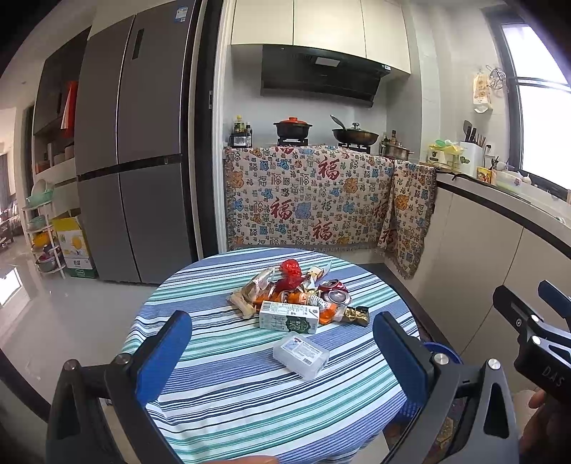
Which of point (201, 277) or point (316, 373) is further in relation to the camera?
point (201, 277)

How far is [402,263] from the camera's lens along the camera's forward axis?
1.077 metres

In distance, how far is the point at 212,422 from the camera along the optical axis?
0.221m

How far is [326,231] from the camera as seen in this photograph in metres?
1.193

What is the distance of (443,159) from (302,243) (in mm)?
1025

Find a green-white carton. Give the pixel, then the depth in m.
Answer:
(288,317), 0.392 m

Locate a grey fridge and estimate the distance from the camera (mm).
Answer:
(132, 161), 867 mm

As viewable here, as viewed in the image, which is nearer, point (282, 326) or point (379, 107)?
point (282, 326)

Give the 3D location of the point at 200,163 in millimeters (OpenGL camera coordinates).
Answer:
(-375, 377, -913)

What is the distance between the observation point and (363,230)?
121.5 cm

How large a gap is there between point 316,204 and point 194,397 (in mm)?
1020

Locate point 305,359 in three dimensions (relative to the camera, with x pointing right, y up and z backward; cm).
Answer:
(3.9, -18.1, -31.2)

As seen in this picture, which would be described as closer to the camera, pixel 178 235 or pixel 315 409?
pixel 315 409

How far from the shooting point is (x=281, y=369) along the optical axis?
324mm

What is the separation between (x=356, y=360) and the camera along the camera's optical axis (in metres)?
0.339

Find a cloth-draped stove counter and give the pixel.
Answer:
[307, 200]

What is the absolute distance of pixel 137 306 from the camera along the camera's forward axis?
3.386 ft

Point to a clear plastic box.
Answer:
[301, 354]

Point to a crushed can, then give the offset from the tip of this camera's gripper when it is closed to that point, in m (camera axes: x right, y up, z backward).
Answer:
(335,291), offset (0.129, -0.074, -0.366)

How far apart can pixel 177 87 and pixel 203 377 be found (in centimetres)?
113.1

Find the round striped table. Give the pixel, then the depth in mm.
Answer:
[228, 389], 278 mm

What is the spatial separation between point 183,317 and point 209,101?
1.014m

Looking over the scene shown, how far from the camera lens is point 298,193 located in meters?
1.082
